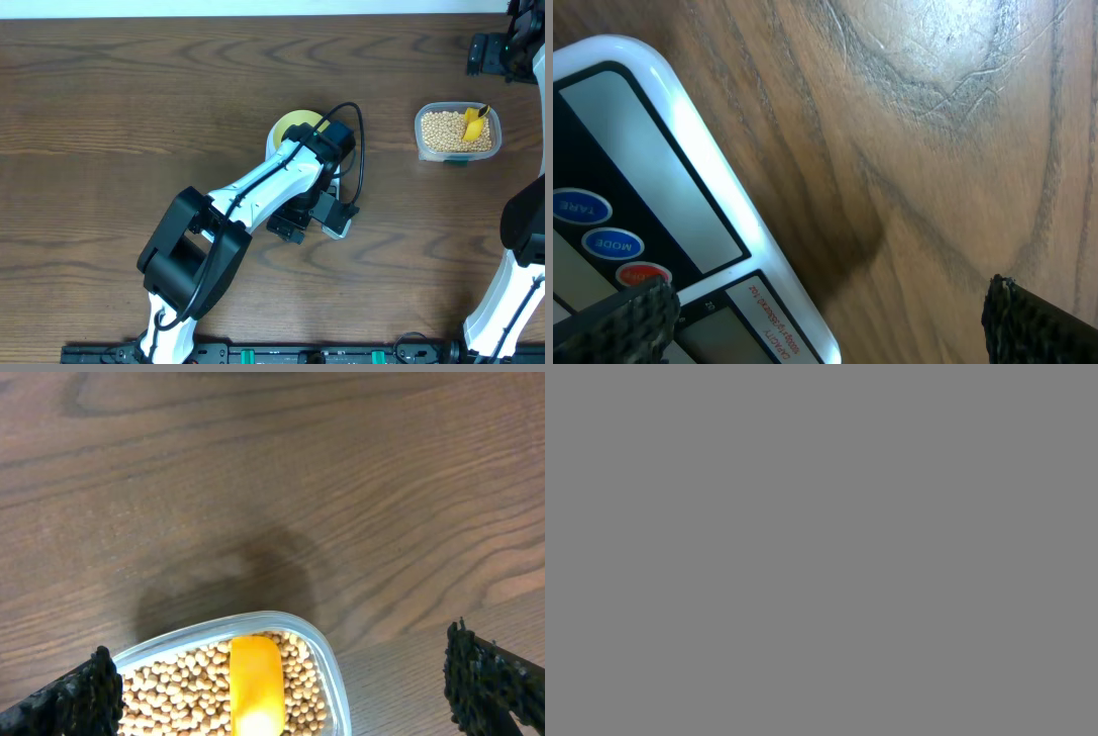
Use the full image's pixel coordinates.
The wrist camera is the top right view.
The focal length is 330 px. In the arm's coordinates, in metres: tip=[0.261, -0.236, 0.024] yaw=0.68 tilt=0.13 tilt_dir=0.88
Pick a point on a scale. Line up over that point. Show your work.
Scale: at (662, 143)
Going straight down, the gripper lands at: (820, 232)
Error right in the image ≈ -0.044 m
Error up in the image ≈ 0.043 m
Image right, in the arm's axes = (cos(yaw), sin(yaw)) = (cos(0.68), sin(0.68)) = (0.778, 0.629)
Image up, in the arm's axes = (-sin(yaw), cos(yaw)) = (-0.629, 0.778)
Move = error right × image right + error up × image up = -0.044 × (0.778, 0.629) + 0.043 × (-0.629, 0.778) = (-0.061, 0.006) m
New position = tip + move = (0.261, -0.236) + (-0.061, 0.006) = (0.200, -0.230) m
Distance to move = √((-0.061)² + 0.006²) = 0.061 m
Lined up before moving (within 0.02 m)? 0.061 ≥ 0.02, so no
